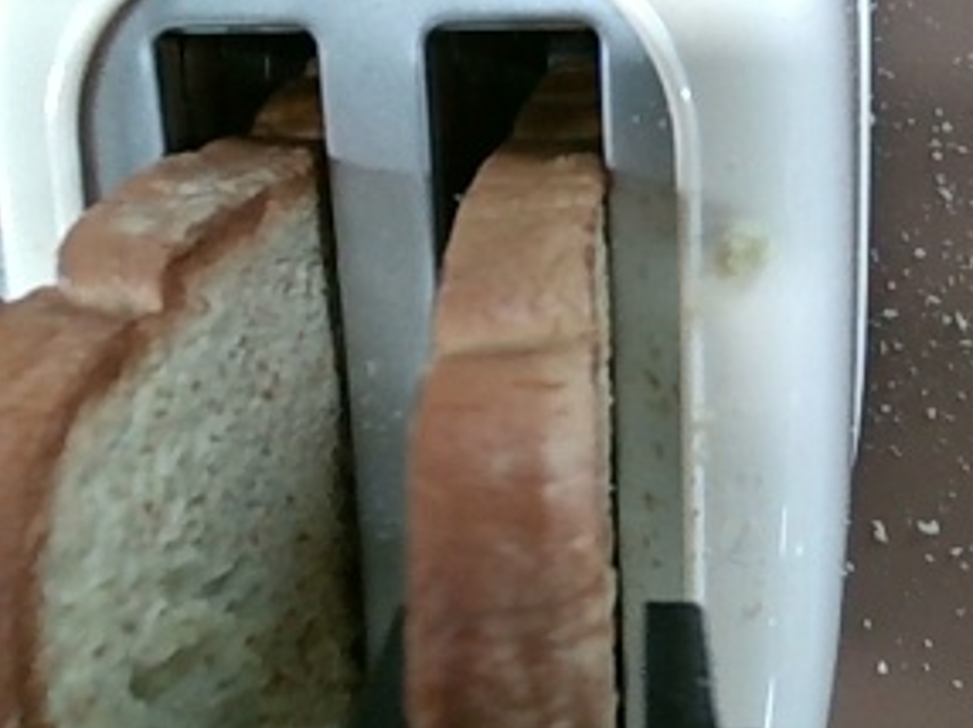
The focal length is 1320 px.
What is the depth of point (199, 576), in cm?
16.2
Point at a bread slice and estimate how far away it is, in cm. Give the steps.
Pixel: (525, 443)
Edges: (409, 525), (614, 525)
Size in pixels = 614 − 409 = 205 px
Actual size ≈ 1.8 cm
Distance from the camera = focal length × actual size / size in pixels = 1320 × 1.8 / 205 = 11.6 cm
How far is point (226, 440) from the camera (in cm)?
16.7
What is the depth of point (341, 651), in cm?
20.2
